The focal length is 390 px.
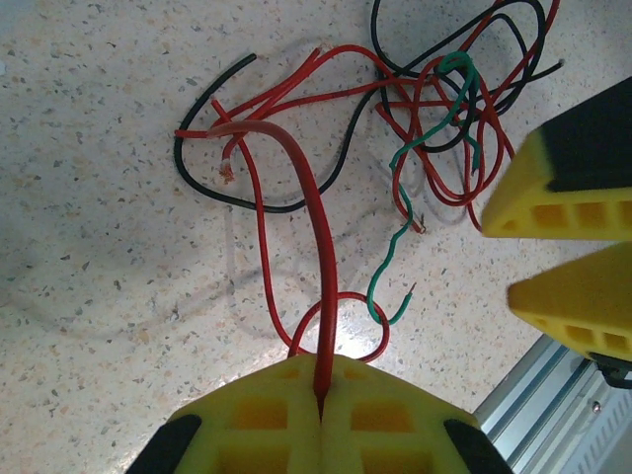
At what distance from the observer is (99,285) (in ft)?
0.513

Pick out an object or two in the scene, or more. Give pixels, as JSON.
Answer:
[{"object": "red cable", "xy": [314, 222]}, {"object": "green strand", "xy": [393, 252]}, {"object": "black strand", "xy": [191, 182]}]

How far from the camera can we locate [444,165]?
25.4cm

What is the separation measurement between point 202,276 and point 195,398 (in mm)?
55

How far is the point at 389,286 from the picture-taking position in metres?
0.228

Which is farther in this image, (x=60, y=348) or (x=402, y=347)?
(x=402, y=347)

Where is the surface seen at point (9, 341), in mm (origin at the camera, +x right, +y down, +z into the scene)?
(-114, 39, 142)

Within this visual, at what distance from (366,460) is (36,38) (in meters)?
0.186

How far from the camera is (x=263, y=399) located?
7.1cm

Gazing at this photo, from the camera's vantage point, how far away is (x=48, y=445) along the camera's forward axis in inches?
5.75

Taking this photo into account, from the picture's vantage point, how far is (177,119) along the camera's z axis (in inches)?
6.83

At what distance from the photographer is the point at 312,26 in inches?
8.26

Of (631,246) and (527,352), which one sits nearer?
(631,246)

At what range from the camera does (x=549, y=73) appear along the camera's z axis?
1.032ft

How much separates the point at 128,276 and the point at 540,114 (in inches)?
12.70

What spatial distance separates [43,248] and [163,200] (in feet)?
0.159

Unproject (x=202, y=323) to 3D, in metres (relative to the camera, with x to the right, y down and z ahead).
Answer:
(-0.052, 0.040, 0.175)

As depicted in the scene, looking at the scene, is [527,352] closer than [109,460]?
No
